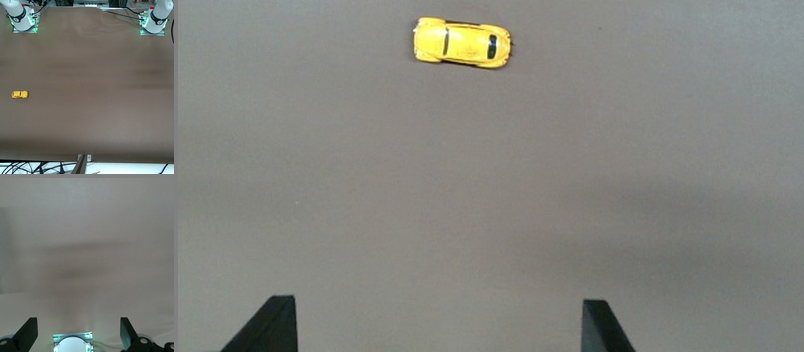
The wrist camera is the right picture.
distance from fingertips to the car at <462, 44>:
38.5 cm.
